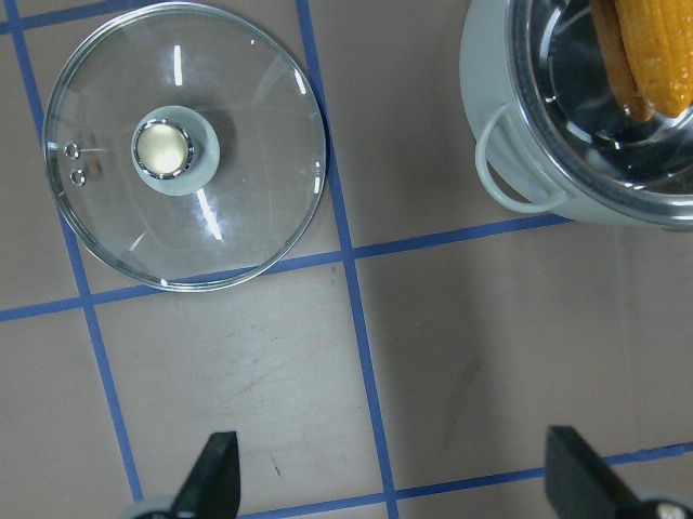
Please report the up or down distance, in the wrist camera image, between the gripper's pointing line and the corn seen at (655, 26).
A correction of 19.8cm up.

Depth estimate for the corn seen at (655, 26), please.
Close to 33.8cm.

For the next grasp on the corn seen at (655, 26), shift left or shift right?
Right!

